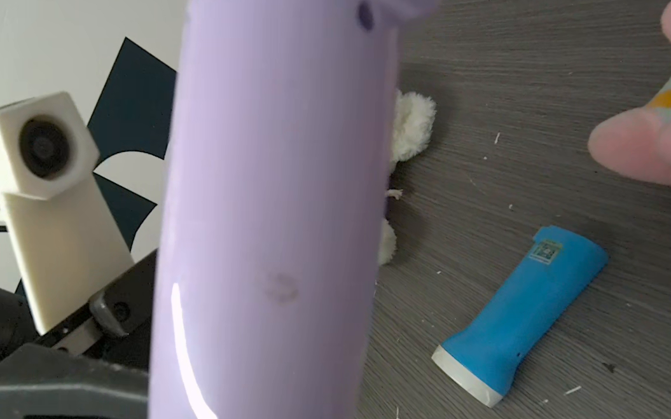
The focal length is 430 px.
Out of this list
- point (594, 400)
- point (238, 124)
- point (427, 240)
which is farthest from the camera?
point (427, 240)

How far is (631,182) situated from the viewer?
33.1cm

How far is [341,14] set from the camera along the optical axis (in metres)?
0.060

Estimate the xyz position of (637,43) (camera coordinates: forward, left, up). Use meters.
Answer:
(0.374, -0.205, 0.105)

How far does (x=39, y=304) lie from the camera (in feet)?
0.475

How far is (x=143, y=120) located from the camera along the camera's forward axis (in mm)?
550

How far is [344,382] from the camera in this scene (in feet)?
0.208

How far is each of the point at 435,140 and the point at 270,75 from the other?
432mm

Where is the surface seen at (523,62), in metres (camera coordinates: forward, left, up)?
(0.440, -0.157, 0.117)

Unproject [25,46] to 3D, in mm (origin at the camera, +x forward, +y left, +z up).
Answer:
(459, 366, 182)

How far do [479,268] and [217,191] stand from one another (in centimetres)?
34.8

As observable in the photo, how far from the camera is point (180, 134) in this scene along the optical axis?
0.060 metres

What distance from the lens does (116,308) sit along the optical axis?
15.3 cm

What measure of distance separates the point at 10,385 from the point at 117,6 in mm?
515

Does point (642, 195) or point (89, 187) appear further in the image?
point (642, 195)

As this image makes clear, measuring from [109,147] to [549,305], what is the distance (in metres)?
0.511

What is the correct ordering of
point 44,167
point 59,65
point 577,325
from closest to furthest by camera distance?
point 44,167 < point 577,325 < point 59,65

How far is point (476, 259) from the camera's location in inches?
15.10

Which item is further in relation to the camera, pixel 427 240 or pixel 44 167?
pixel 427 240

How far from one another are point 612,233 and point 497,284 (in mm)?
75

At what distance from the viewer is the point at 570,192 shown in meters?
0.356

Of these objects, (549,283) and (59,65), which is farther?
(59,65)

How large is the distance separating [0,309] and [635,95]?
42.0cm
